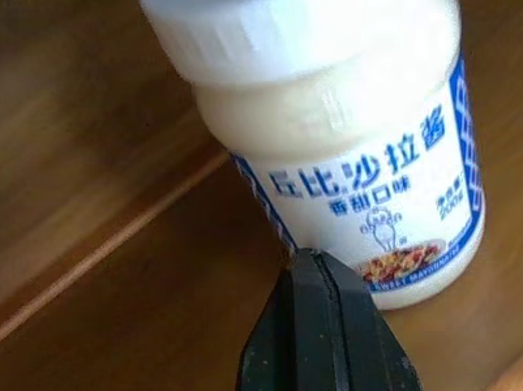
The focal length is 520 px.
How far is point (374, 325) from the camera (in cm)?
8.6
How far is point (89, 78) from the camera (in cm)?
17.7
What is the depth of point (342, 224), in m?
0.119
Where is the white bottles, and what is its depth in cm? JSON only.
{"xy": [331, 111], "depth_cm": 9.5}
